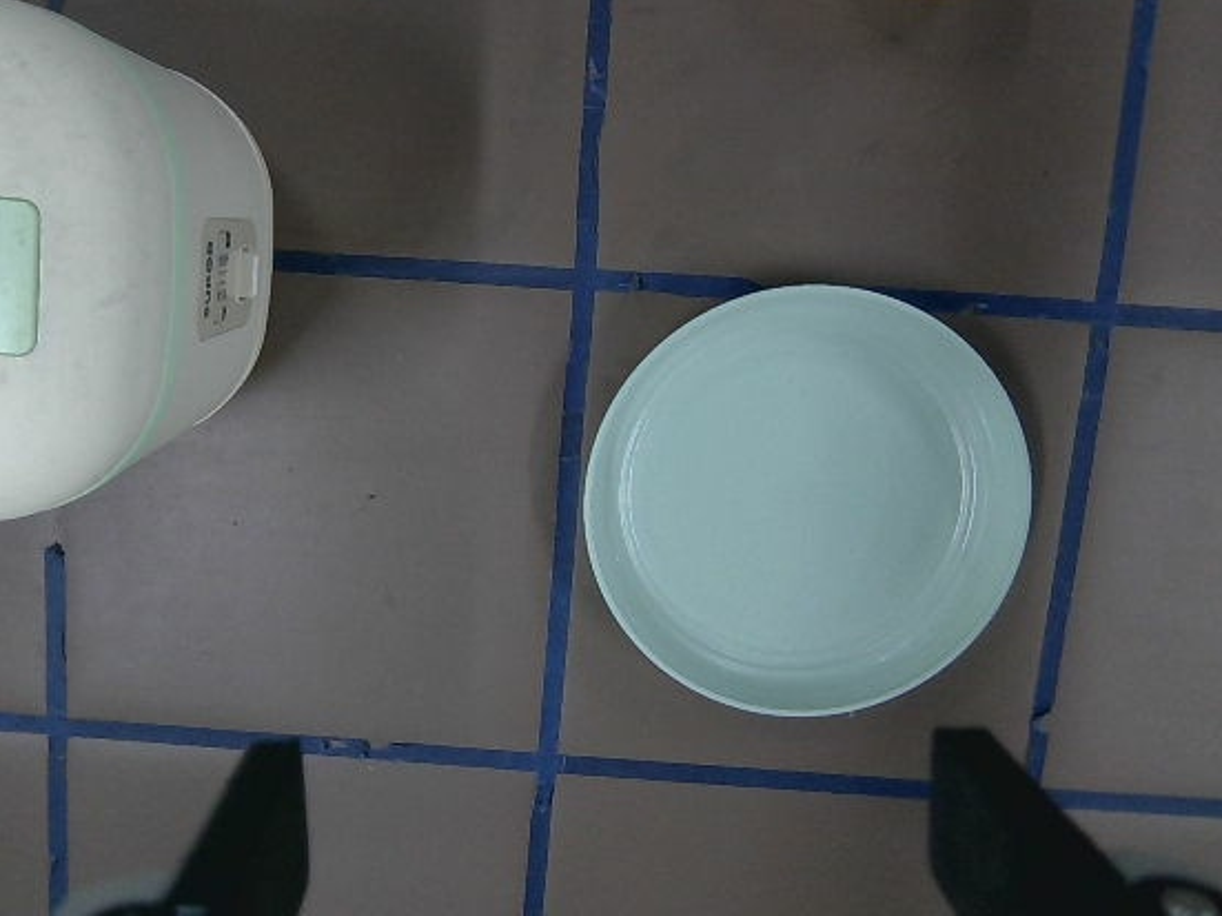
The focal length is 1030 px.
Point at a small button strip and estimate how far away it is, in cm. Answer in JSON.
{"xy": [227, 273], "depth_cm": 38.3}
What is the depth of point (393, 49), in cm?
46.5
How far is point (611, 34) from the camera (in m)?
0.461
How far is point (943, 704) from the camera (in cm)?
50.5
